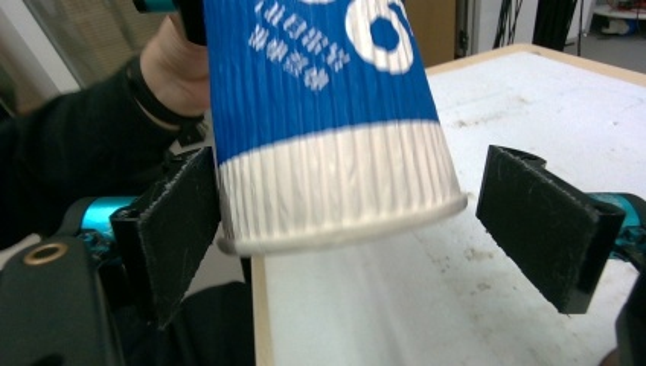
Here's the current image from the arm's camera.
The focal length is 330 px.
point (572,60) vs point (601,41) farther:
point (601,41)
the cup located at (320,115) camera depth:
8.5 cm
